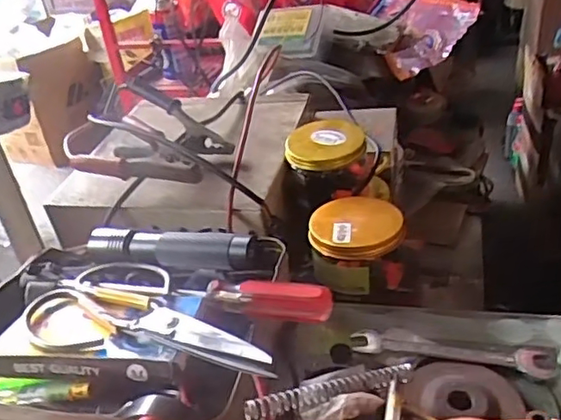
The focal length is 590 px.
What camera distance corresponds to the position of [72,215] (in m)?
0.600

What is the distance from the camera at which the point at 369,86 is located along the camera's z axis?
0.974 m

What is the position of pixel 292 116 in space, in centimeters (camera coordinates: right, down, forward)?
(1.4, -11.1, 70.2)

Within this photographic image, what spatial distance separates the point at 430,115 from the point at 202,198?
0.574 metres

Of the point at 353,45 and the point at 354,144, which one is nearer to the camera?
the point at 354,144

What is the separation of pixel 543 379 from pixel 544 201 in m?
1.527

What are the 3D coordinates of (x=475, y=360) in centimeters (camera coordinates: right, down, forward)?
(14.9, 11.5, 45.1)

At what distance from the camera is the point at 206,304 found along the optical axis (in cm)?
44.0

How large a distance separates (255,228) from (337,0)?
30.82 inches

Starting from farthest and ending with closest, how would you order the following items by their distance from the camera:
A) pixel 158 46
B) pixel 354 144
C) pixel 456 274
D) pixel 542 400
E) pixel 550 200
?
1. pixel 550 200
2. pixel 158 46
3. pixel 456 274
4. pixel 354 144
5. pixel 542 400

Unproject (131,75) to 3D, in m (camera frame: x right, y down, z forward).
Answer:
(-0.340, -0.307, 1.347)

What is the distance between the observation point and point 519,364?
0.444 metres

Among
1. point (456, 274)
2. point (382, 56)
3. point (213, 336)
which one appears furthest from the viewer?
point (382, 56)

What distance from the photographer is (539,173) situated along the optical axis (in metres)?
2.269

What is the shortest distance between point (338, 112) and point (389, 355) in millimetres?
390

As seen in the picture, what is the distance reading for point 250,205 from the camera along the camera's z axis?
1.804ft

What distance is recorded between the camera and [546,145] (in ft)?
7.414

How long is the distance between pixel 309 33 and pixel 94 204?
51.5cm

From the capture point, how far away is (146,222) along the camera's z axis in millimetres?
582

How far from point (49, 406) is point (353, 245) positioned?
0.261 meters

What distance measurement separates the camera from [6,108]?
231.8 centimetres

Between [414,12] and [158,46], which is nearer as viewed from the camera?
[414,12]

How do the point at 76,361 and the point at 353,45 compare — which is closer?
the point at 76,361
